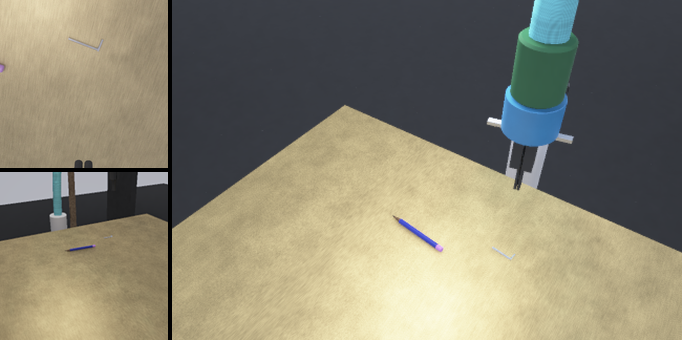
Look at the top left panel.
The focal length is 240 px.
Q: how far apart the spot at pixel x=154, y=112 and the hex key at x=86, y=45
(a) 75.2 cm (b) 13.5 cm (c) 42.4 cm (d) 24.0 cm
A: b
Q: am i right that the spot at pixel x=162, y=21 is further from camera than the spot at pixel x=154, y=112
(a) No (b) Yes
A: a
Q: How far does the spot at pixel x=125, y=53 lie from the point of view of this shot?
(a) 20.1 cm (b) 31.0 cm (c) 47.9 cm (d) 13.0 cm
A: b
Q: For this image, determine the depth of the spot at pixel x=37, y=62.
(a) 65.9 cm (b) 31.6 cm
A: b
Q: Please compare the spot at pixel x=27, y=120 and the spot at pixel x=79, y=23 and say which is nearer to the camera.
(a) the spot at pixel x=27, y=120 (b) the spot at pixel x=79, y=23
A: b
